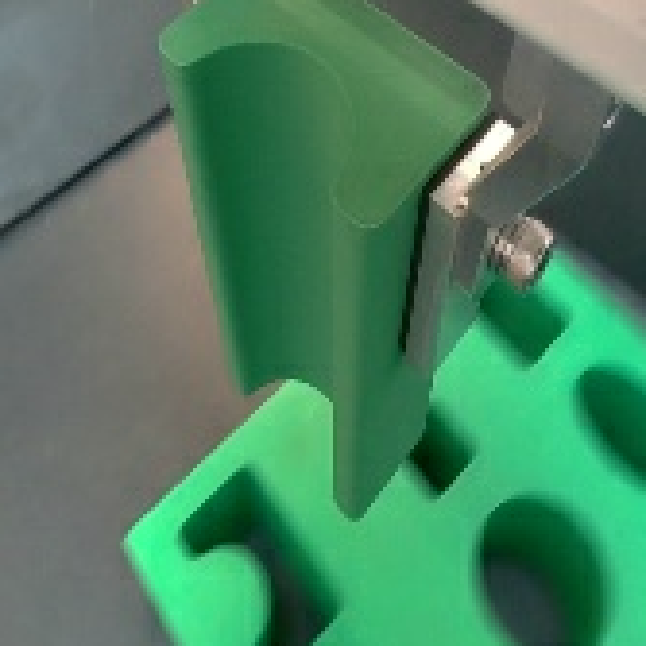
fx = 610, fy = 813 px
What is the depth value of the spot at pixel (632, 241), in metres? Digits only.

0.353

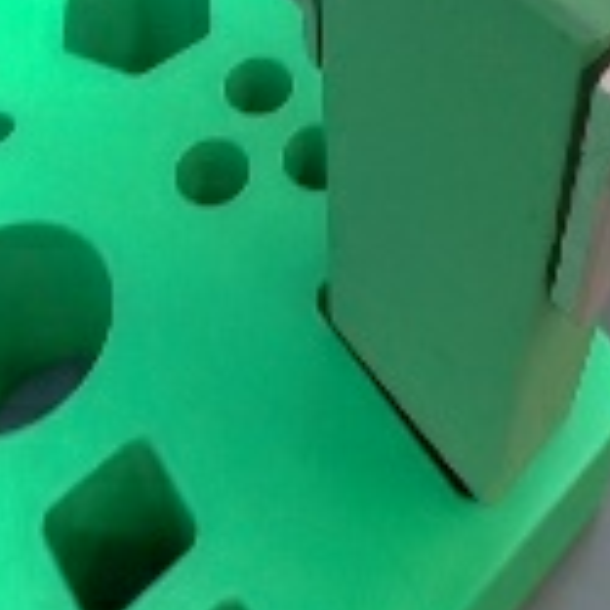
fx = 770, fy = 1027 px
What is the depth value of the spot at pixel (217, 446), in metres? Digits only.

0.187

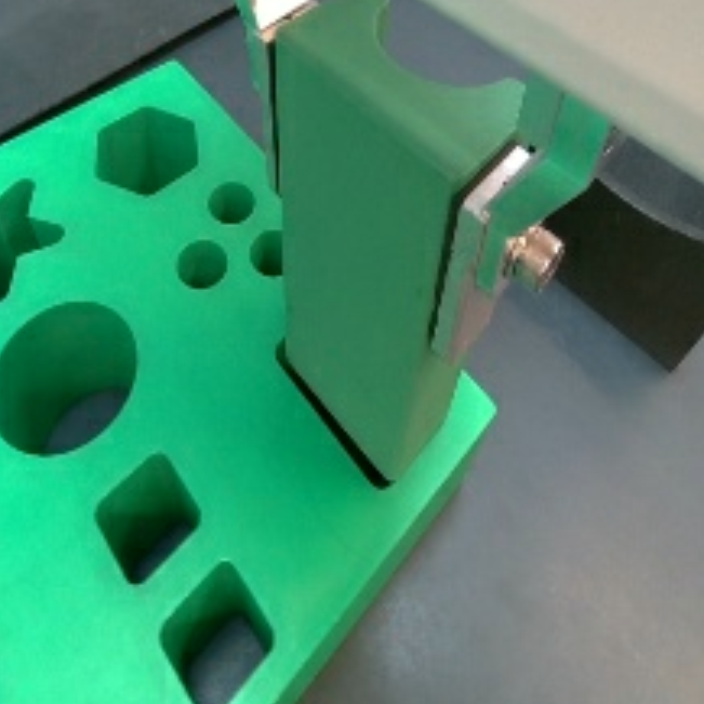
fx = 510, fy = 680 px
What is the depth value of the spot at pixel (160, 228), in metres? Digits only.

0.225

